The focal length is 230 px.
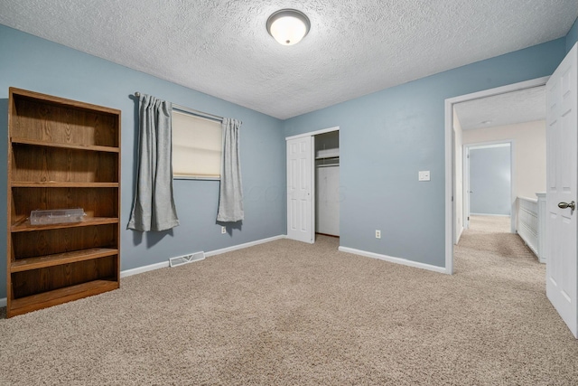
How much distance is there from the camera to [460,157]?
5344 mm

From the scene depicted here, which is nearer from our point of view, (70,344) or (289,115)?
(70,344)

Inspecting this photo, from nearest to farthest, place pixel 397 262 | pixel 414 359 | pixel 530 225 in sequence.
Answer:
pixel 414 359 → pixel 397 262 → pixel 530 225

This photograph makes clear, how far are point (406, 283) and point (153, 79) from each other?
12.5 feet

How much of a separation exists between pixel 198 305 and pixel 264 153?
2.90 metres

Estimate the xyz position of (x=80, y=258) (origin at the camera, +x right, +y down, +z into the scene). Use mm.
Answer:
(-1913, 598, 2100)

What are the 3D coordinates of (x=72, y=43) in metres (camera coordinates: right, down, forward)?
(-2.10, -1.45, 2.22)

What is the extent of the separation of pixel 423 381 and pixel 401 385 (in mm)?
130

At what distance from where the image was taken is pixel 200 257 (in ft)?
10.7

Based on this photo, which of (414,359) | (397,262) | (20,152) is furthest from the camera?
(397,262)

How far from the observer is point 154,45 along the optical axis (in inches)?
88.4

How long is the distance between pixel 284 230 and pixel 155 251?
95.0 inches

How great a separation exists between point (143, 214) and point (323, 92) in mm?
2877

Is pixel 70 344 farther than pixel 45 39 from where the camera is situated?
No

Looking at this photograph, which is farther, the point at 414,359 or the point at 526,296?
the point at 526,296

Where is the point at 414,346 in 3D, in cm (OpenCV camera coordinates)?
(80, 97, 145)

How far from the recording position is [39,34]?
2.09 m

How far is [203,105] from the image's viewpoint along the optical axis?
3.36m

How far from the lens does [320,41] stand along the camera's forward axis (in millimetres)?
2164

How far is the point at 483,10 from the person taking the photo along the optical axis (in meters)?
1.80

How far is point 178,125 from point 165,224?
134 cm

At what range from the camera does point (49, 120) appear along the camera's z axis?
2.17 m

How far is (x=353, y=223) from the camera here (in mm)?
3609
